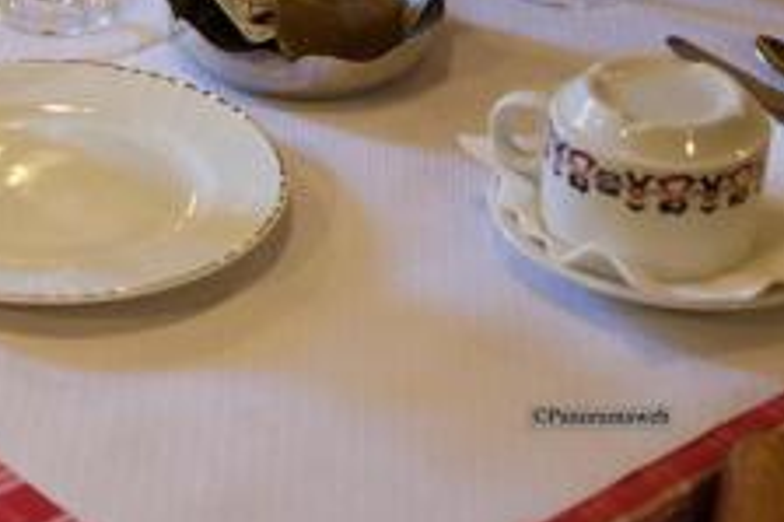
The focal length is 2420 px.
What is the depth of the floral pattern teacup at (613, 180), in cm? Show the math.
Opposite edges: (487, 137), (773, 137)
Actual size ≈ 12.6 cm
Size in the image = 773 − 487 = 286 px
Depth = focal length × actual size / size in the image = 2420 × 12.6 / 286 = 106.6 cm
